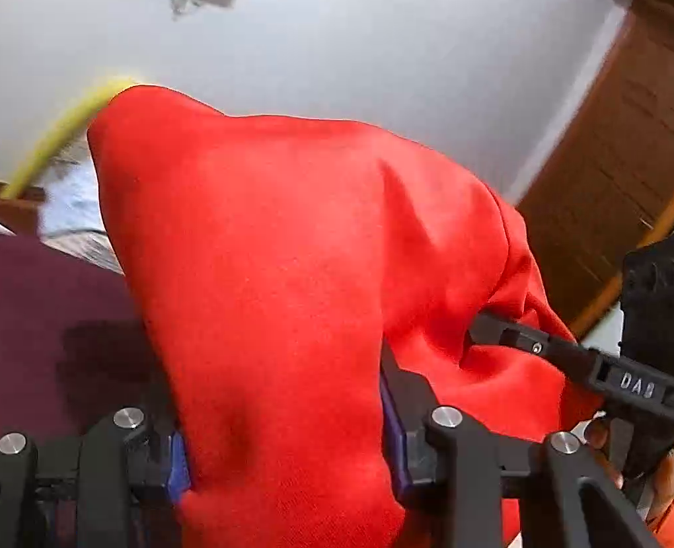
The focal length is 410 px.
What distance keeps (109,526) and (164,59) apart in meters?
1.311

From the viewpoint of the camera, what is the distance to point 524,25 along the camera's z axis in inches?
57.04

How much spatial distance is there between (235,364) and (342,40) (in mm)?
1411

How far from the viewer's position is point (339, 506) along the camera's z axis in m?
0.083

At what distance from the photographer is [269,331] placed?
95mm

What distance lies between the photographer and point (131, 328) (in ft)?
1.013

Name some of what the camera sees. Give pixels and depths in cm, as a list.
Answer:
- red garment [287,288]: 10.2 cm
- maroon garment [49,313]: 25.9 cm

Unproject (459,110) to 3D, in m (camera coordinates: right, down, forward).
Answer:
(0.572, -0.721, 1.679)

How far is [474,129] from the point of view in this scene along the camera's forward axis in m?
1.798

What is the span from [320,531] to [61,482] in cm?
5.9

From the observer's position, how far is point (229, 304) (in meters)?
0.098

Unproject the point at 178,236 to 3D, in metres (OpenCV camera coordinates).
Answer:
(-0.044, -0.010, 0.106)

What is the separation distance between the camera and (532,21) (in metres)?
1.450

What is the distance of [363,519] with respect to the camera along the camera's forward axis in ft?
0.271

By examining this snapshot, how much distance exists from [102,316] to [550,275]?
2.187m

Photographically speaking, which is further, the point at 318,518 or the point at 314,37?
the point at 314,37

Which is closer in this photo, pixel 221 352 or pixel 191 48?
pixel 221 352
